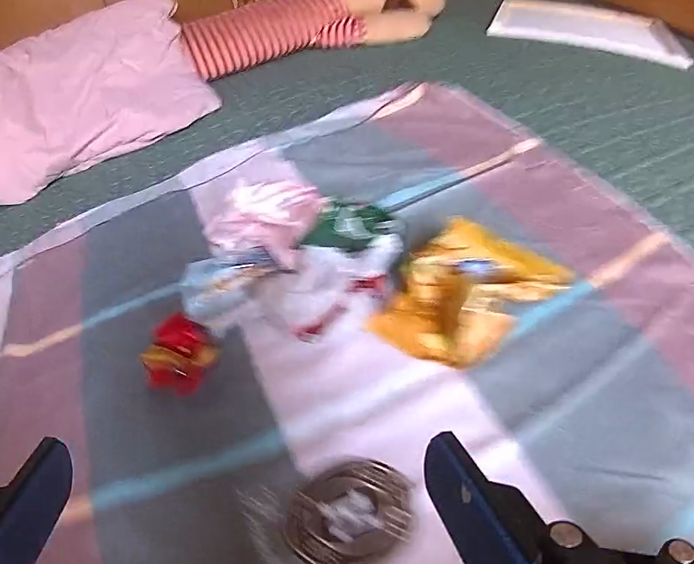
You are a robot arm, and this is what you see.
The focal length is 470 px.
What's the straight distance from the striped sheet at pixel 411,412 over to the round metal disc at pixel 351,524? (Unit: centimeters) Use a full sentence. The real-world distance between the striped sheet at pixel 411,412 and the round metal disc at pixel 351,524 is approximately 8.6 centimeters.
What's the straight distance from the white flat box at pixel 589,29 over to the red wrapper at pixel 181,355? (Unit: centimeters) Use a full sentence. The real-world distance between the white flat box at pixel 589,29 and the red wrapper at pixel 181,355 is approximately 117.2 centimeters.
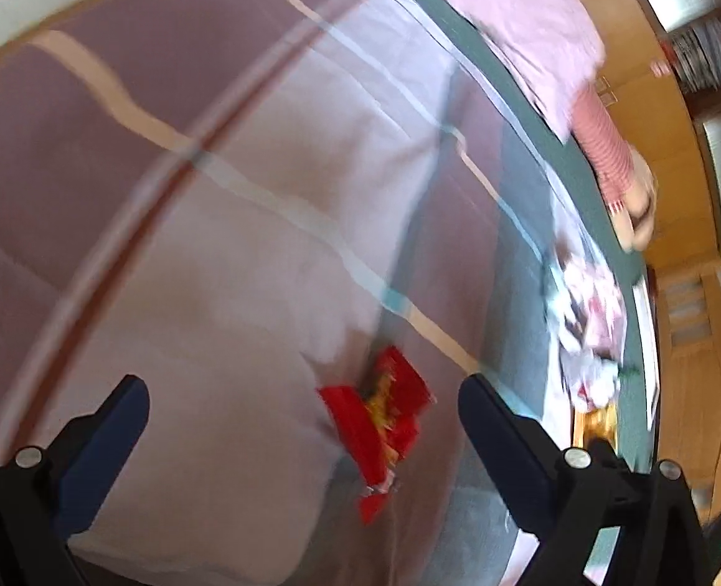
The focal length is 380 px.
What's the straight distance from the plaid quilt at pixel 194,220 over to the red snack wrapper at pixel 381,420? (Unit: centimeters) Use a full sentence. The real-world distance between the plaid quilt at pixel 194,220 and the red snack wrapper at pixel 381,420 is approximately 13.2 centimeters.
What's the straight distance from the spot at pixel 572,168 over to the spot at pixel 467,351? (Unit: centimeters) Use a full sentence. The real-world distance between the spot at pixel 572,168 and the spot at pixel 467,351 is approximately 69.0 centimeters.
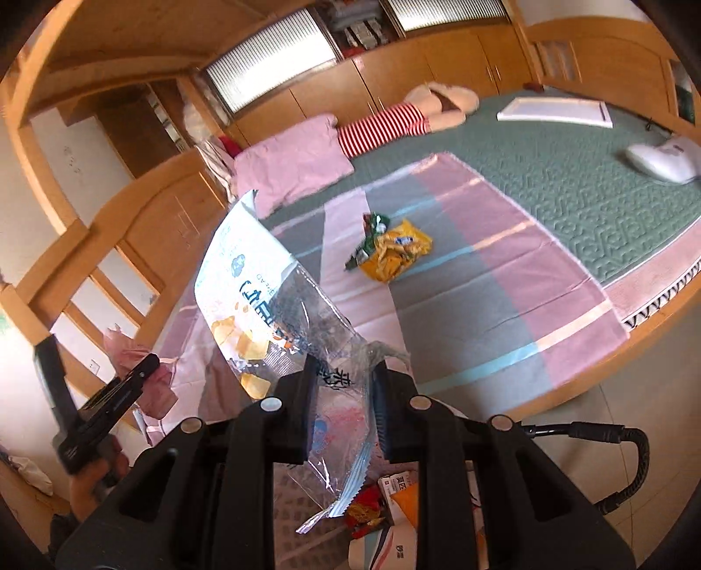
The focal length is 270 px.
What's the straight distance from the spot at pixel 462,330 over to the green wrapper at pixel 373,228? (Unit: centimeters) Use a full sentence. The real-world distance between the spot at pixel 462,330 and the green wrapper at pixel 373,228 is approximately 28.1 centimeters.
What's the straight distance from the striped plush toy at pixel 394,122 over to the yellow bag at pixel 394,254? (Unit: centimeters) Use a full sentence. The real-world distance between the striped plush toy at pixel 394,122 and the yellow bag at pixel 394,254 is approximately 88.4 centimeters.
